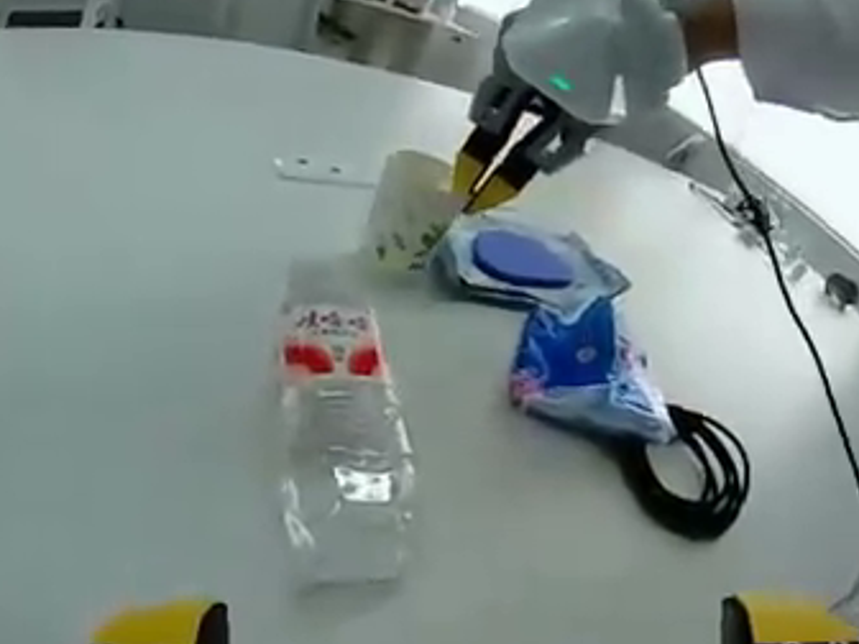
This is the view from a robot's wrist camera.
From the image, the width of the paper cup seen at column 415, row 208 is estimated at 2.1in.
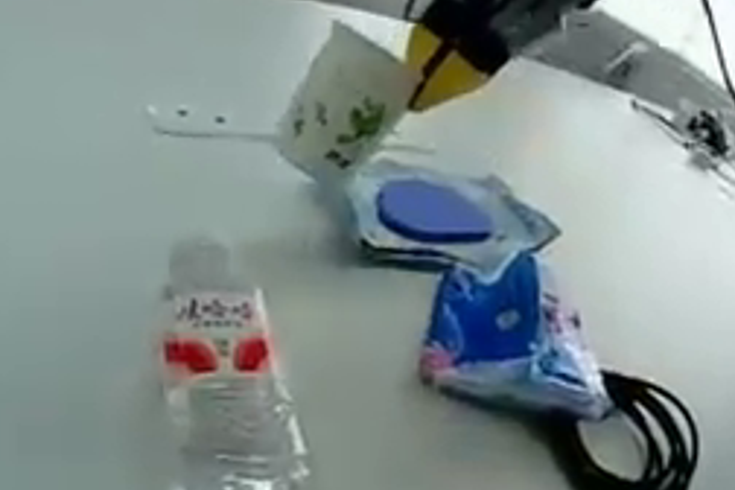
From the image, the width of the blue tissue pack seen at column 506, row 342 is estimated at 4.0in.
